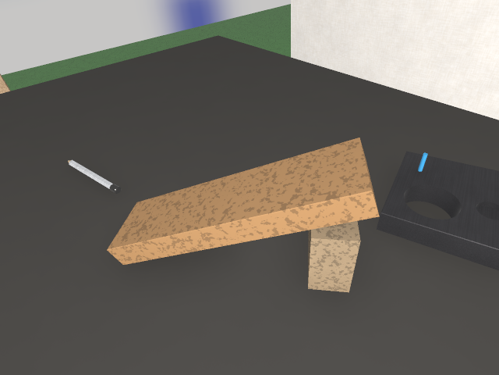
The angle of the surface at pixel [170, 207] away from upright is 70 deg.
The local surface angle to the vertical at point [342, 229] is 90 deg.
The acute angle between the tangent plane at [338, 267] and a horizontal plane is 90 deg.
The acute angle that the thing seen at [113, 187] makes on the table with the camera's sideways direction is 37 deg.
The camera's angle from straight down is 50 deg.
